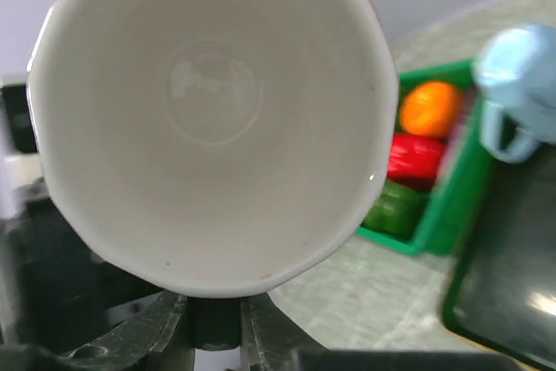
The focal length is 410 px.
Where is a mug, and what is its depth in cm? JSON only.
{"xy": [215, 116], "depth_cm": 12.3}
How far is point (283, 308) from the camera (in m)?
0.79
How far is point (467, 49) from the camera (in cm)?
58.0
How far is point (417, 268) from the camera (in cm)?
52.6
